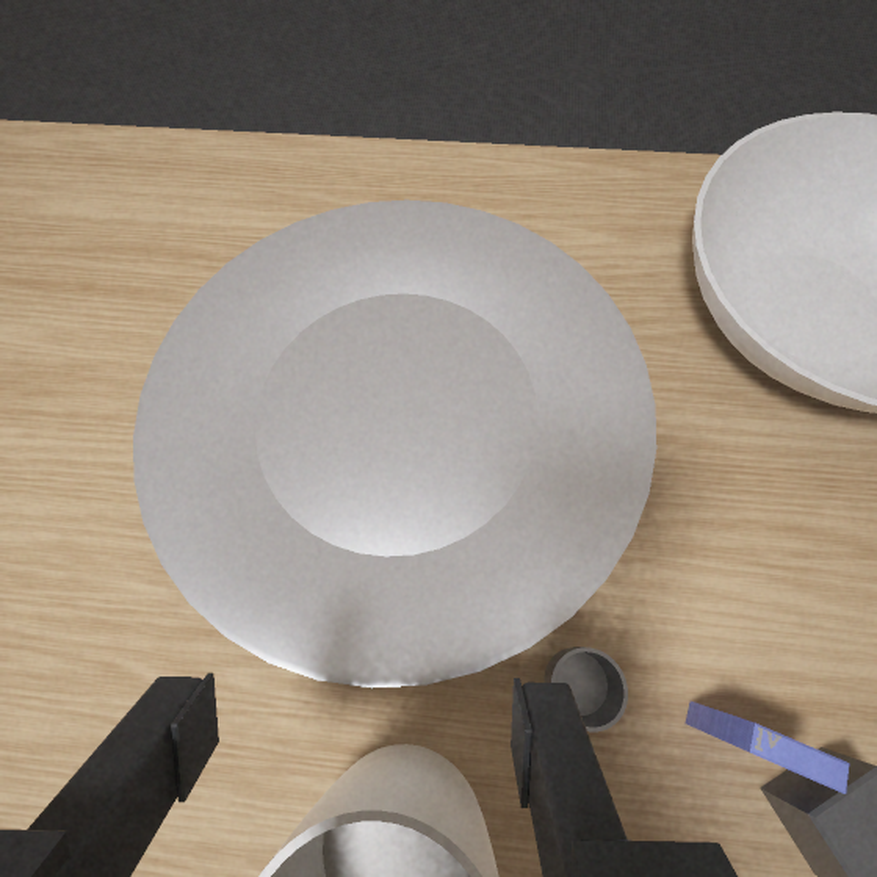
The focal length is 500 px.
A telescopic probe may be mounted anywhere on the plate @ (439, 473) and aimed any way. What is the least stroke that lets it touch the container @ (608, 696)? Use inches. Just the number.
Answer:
0.4
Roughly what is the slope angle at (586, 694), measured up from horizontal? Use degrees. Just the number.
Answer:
0
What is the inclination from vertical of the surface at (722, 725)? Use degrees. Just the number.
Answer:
0
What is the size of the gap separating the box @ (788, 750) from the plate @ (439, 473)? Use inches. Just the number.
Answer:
2.4
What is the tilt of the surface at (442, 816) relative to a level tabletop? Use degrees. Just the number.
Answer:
90
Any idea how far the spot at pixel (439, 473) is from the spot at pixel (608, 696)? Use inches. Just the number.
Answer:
4.9
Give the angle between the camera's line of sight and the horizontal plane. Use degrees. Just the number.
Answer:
70
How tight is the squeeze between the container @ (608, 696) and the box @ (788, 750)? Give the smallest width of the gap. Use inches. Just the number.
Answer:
1.3
